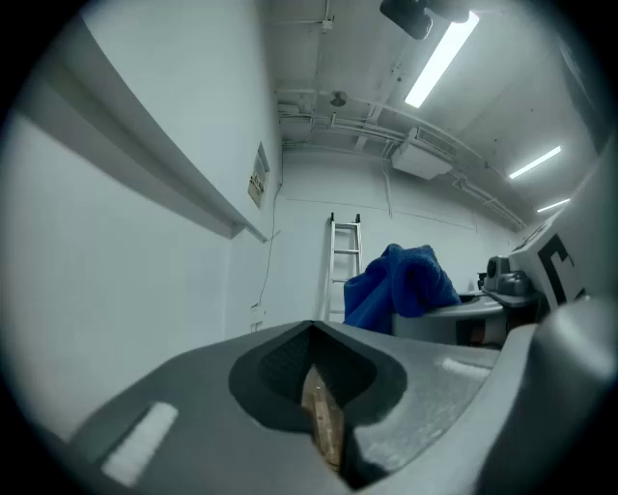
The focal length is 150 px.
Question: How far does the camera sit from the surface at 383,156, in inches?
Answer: The camera is 86.8 in from the surface at 383,156.

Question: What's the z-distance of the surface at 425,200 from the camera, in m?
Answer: 2.286 m from the camera.

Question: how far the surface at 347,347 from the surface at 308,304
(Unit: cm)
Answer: The distance is about 191.8 cm.

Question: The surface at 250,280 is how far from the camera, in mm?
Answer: Looks like 1455 mm.

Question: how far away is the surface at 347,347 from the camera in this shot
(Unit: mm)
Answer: Estimated at 68 mm.

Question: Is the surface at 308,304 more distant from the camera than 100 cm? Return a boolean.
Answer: true

